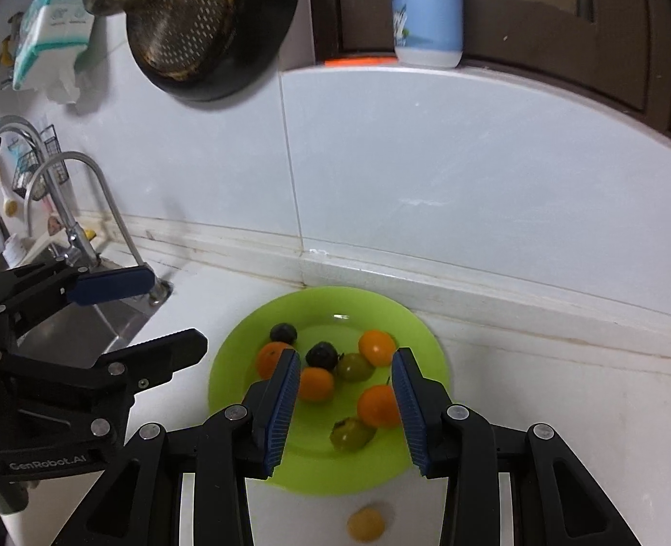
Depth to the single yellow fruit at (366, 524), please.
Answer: 14.9 centimetres
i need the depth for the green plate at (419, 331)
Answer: 27.9 centimetres
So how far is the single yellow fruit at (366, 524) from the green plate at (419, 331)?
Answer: 18.5 centimetres
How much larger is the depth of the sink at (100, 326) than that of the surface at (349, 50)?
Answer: 11.0 centimetres
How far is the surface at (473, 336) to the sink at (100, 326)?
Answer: 51.9 centimetres
